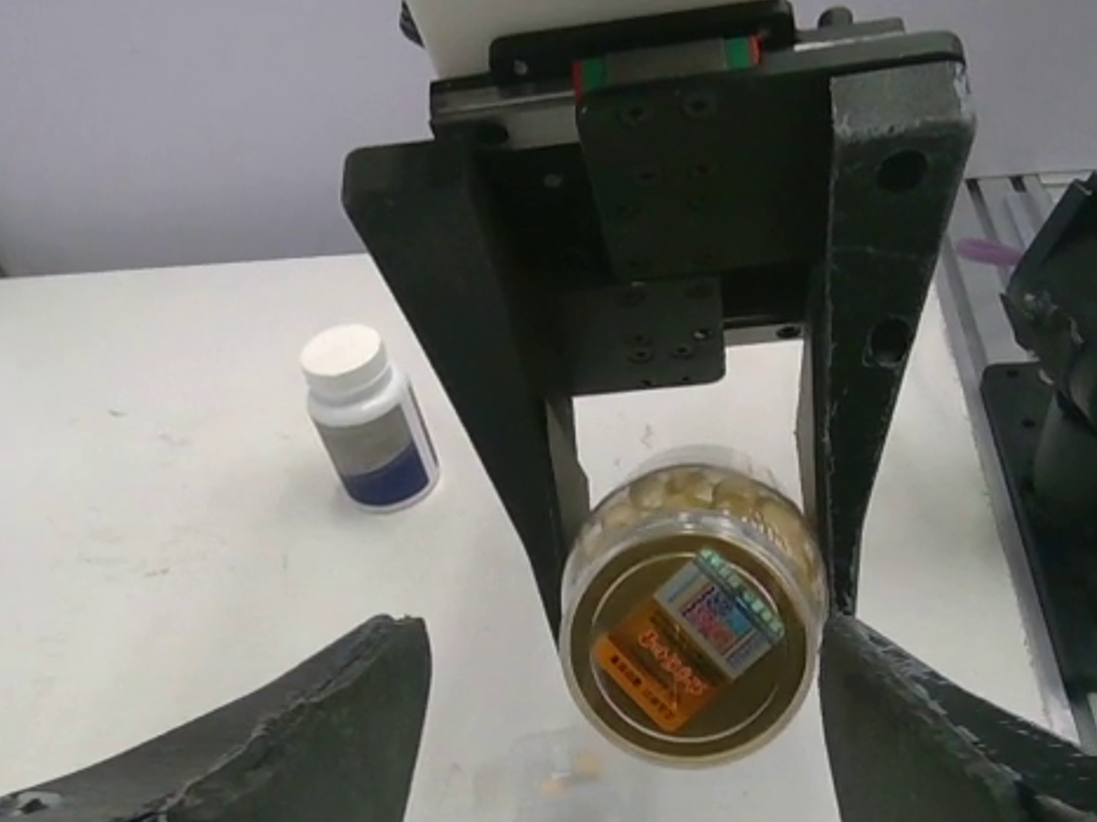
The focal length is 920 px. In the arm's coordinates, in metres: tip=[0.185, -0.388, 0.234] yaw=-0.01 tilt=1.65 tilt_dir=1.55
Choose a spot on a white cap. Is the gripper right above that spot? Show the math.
White cap: at (344, 360)
Going straight down, the gripper lands at: (619, 639)
Gap right in the image ≈ -0.145 m
Gap up in the image ≈ 0.256 m
Image right, in the arm's axes = (cos(yaw), sin(yaw)) = (cos(-0.01), sin(-0.01)) = (1.000, -0.010)
Image up, in the arm's axes = (-sin(yaw), cos(yaw)) = (0.010, 1.000)
Move = gap right × image right + gap up × image up = -0.145 × (1.000, -0.010) + 0.256 × (0.010, 1.000) = (-0.142, 0.257) m
New position = tip + move = (0.185, -0.388) + (-0.142, 0.257) = (0.043, -0.131) m
Length of the move = √((-0.142)² + 0.257²) = 0.294 m
Lined up (within 0.02 m)? 0.294 ≥ 0.02, so no
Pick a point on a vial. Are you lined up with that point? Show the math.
Vial: at (365, 412)
Going straight down, the gripper lands at: (619, 639)
Gap right in the image ≈ -0.139 m
Gap up in the image ≈ 0.245 m
Image right, in the arm's axes = (cos(yaw), sin(yaw)) = (cos(-0.01), sin(-0.01)) = (1.000, -0.010)
Image up, in the arm's axes = (-sin(yaw), cos(yaw)) = (0.010, 1.000)
Move = gap right × image right + gap up × image up = -0.139 × (1.000, -0.010) + 0.245 × (0.010, 1.000) = (-0.137, 0.246) m
New position = tip + move = (0.185, -0.388) + (-0.137, 0.246) = (0.048, -0.142) m
Length of the move = √((-0.137)² + 0.246²) = 0.282 m
Lined up (within 0.02 m)? 0.282 ≥ 0.02, so no
